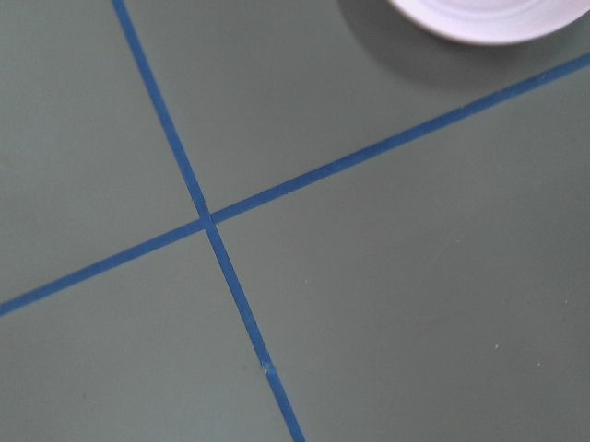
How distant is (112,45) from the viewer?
371 mm

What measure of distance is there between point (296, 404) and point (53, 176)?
0.959 ft

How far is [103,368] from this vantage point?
379mm

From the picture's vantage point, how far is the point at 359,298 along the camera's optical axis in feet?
1.217

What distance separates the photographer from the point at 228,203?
0.372 meters

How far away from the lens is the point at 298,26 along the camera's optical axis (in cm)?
36.4

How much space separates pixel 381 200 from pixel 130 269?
0.227 metres

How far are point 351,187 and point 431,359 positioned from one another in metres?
0.164

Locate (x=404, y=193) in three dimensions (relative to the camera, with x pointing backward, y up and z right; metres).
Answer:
(-0.368, 0.026, 0.093)

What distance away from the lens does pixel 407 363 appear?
37.1 centimetres

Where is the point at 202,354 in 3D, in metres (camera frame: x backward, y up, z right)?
(-0.376, -0.115, -0.082)

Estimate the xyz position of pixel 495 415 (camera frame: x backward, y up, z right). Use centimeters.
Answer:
(-37.0, -16.7, 17.3)

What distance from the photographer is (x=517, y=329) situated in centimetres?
36.8

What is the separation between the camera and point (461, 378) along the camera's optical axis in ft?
1.214

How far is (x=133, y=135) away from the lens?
37.3 cm

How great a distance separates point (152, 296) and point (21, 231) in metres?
0.130

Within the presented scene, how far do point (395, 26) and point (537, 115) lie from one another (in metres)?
0.142

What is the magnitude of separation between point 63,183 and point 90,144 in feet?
0.140
